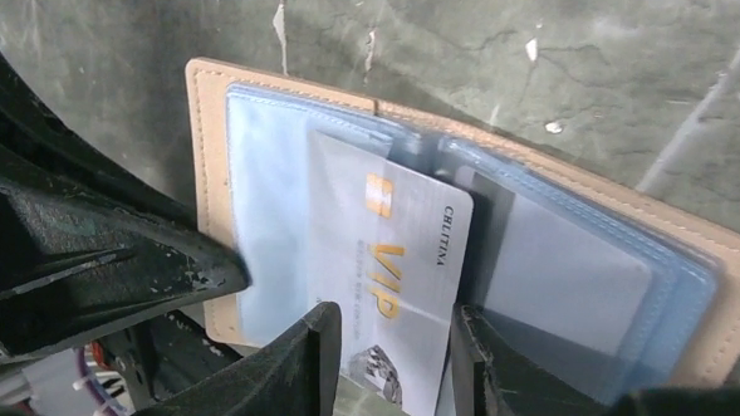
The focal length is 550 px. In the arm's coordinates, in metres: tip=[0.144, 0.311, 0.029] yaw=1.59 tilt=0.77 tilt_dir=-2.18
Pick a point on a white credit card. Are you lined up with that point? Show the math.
White credit card: at (390, 215)
Spot straight below the gripper: (417, 304)
Gap right in the image: about -0.007 m
Gap up in the image: about 0.026 m
Image right, in the arm's axes = (cos(yaw), sin(yaw)) = (cos(1.59), sin(1.59)) = (-0.019, 1.000)
Image up, in the arm's axes = (-sin(yaw), cos(yaw)) = (-1.000, -0.019)
Move = gap right * image right + gap up * image up = -0.007 * (-0.019, 1.000) + 0.026 * (-1.000, -0.019) = (-0.026, -0.007) m
Target = tip + move = (0.144, 0.311) + (-0.026, -0.007) = (0.118, 0.304) m
Distance to move = sqrt((-0.026)^2 + (-0.007)^2) = 0.027 m
Lined up (within 0.02 m)? 0.027 >= 0.02, so no
